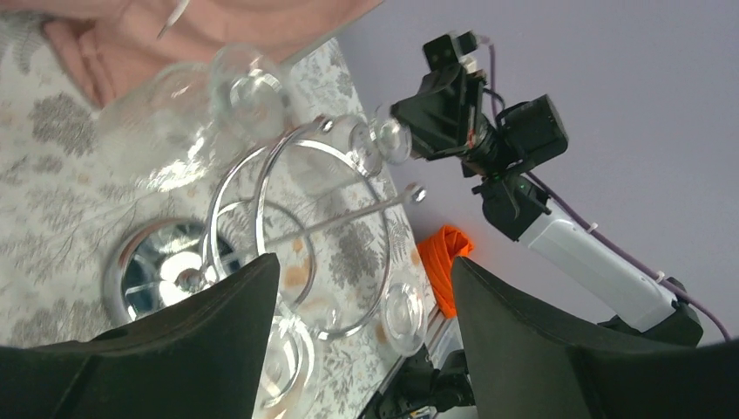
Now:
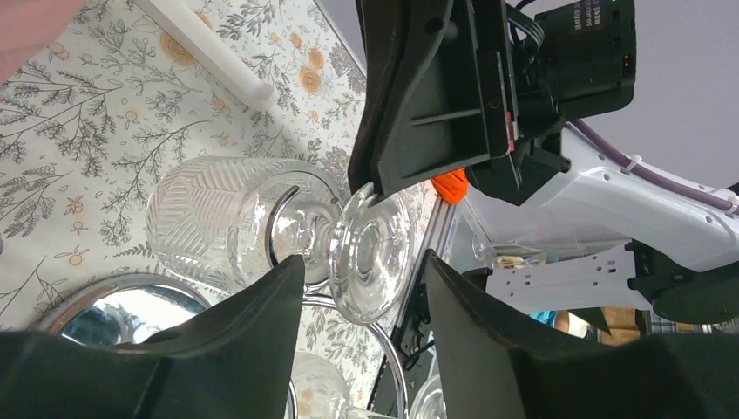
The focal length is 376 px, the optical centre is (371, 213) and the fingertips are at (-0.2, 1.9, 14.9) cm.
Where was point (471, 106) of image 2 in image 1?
[453, 119]
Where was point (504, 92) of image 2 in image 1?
[472, 121]
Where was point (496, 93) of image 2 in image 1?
[466, 120]
